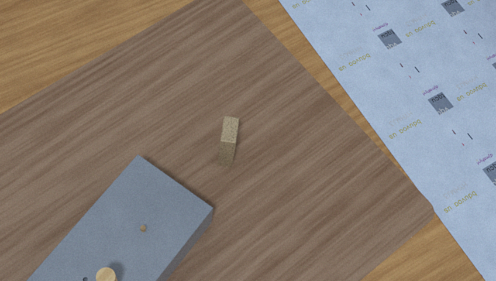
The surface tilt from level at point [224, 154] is 90 degrees.
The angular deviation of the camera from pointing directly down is 26 degrees.
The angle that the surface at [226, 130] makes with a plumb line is 89 degrees.
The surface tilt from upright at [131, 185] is 90 degrees.
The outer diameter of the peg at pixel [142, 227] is 5 mm.
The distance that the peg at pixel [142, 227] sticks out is 6 mm.
